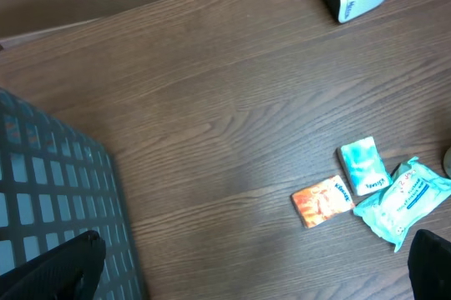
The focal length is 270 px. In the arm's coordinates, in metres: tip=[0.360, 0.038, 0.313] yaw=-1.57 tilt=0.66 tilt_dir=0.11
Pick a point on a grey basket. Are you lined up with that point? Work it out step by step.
Grey basket: at (51, 192)
Going straight down, the gripper lands at: (265, 214)
Gap right in the image: about -0.198 m
Gap up in the image: about 0.023 m
Image right, in the arm's axes = (cos(yaw), sin(yaw)) = (cos(-1.57), sin(-1.57)) = (0.001, -1.000)
Image up, in the arm's axes = (-sin(yaw), cos(yaw)) = (1.000, 0.001)
Move = gap right * image right + gap up * image up = -0.198 * (0.001, -1.000) + 0.023 * (1.000, 0.001) = (0.023, 0.198) m
New position = tip + move = (0.360, 0.038) + (0.023, 0.198) = (0.383, 0.236) m
Distance to move = sqrt(0.023^2 + 0.198^2) = 0.199 m
Lined up (within 0.02 m)? 0.199 >= 0.02, so no
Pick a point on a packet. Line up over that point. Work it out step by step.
Packet: at (396, 207)
Going straight down, the gripper lands at: (265, 214)
Gap right in the image: about 0.179 m
Gap up in the image: about 0.012 m
Image right, in the arm's axes = (cos(yaw), sin(yaw)) = (cos(-1.57), sin(-1.57)) = (0.001, -1.000)
Image up, in the arm's axes = (-sin(yaw), cos(yaw)) = (1.000, 0.001)
Move = gap right * image right + gap up * image up = 0.179 * (0.001, -1.000) + 0.012 * (1.000, 0.001) = (0.012, -0.179) m
New position = tip + move = (0.360, 0.038) + (0.012, -0.179) = (0.372, -0.141) m
Distance to move = sqrt(0.012^2 + (-0.179)^2) = 0.179 m
Lined up already (within 0.02 m)? 0.179 >= 0.02, so no
